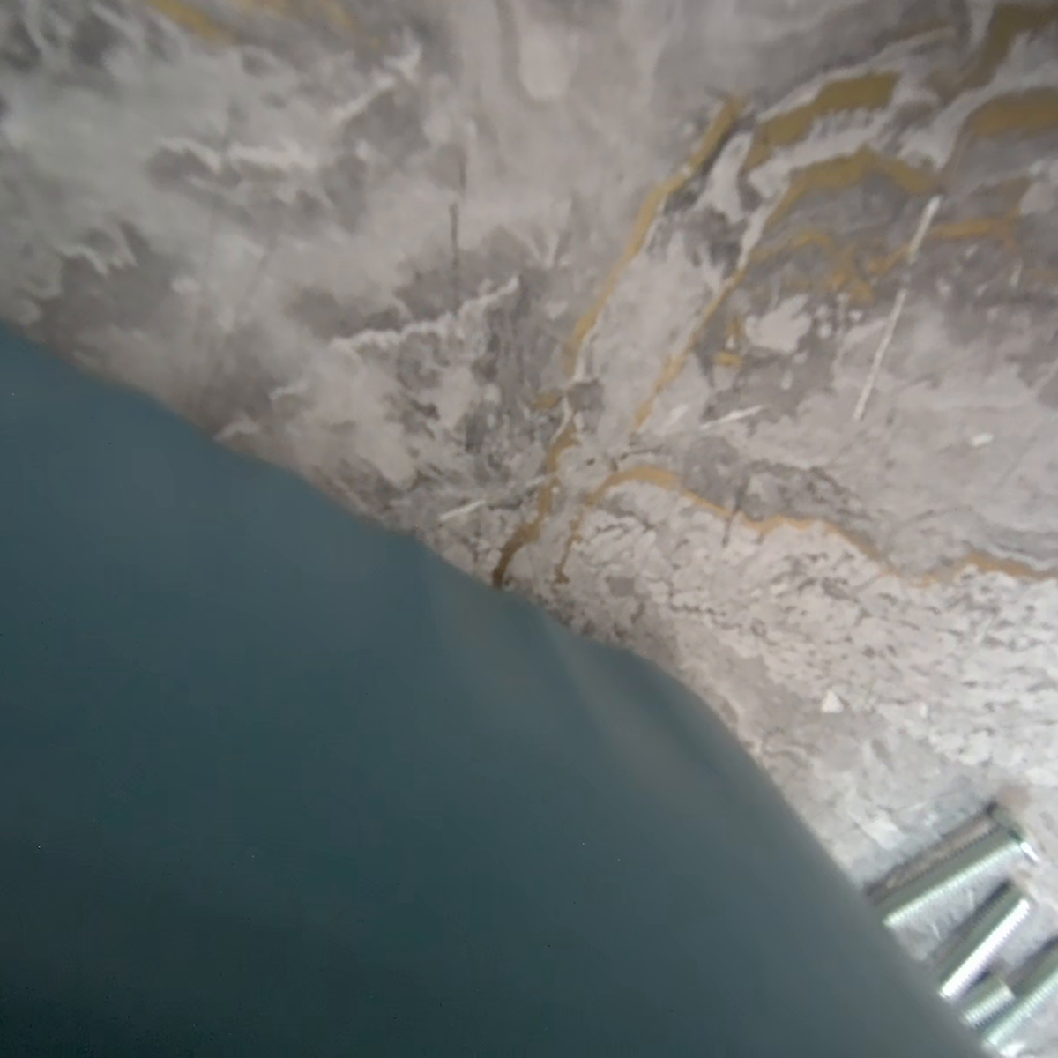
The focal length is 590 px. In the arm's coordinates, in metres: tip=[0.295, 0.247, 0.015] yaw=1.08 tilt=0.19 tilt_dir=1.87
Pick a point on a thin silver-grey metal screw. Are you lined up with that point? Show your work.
Thin silver-grey metal screw: pixel (1005, 912)
Spot straight below the gripper: (522, 833)
Offset right in the picture: about 0.100 m
Offset up in the picture: about -0.030 m
Picture right, in the arm's axes = (cos(yaw), sin(yaw)) = (cos(1.08), sin(1.08)) = (0.471, 0.882)
Picture up, in the arm's axes = (-sin(yaw), cos(yaw)) = (-0.882, 0.471)
Move = offset right * picture right + offset up * picture up = 0.100 * (0.471, 0.882) + (-0.030) * (-0.882, 0.471) = (0.074, 0.074) m
Goal = tip + move = (0.295, 0.247) + (0.074, 0.074) = (0.369, 0.321) m
Length of the move = sqrt(0.074^2 + 0.074^2) = 0.105 m
Lined up (within 0.02 m)? 0.105 >= 0.02, so no
